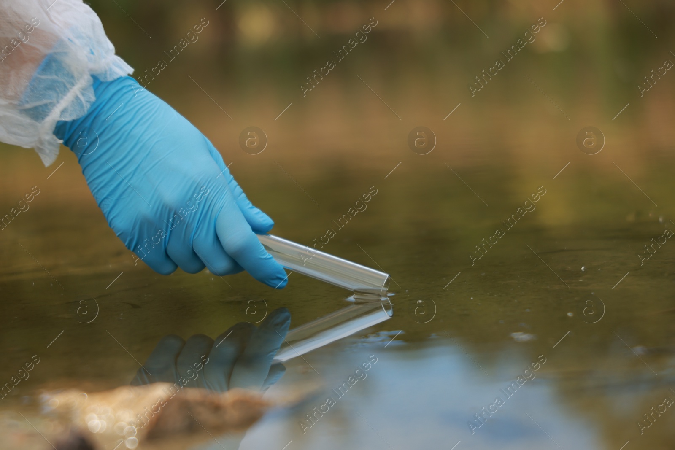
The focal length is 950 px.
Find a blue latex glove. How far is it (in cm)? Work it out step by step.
Location: (165, 186)
Endpoints: (90, 107), (276, 287)
Size in the image = √((276 - 90)² + (287 - 107)²) = 259 px
Real size ≈ 16.4 cm
Depth = focal length · real size / size in the image = 950 · 16.4 / 259 = 60.2 cm
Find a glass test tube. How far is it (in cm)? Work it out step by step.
Location: (325, 266)
Endpoints: (258, 237), (387, 288)
Size in the image = √((387 - 258)² + (288 - 237)²) = 139 px
Real size ≈ 9.1 cm
Depth = focal length · real size / size in the image = 950 · 9.1 / 139 = 62.2 cm
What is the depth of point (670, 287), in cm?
59.2
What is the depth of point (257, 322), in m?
0.601
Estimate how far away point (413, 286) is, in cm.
63.0
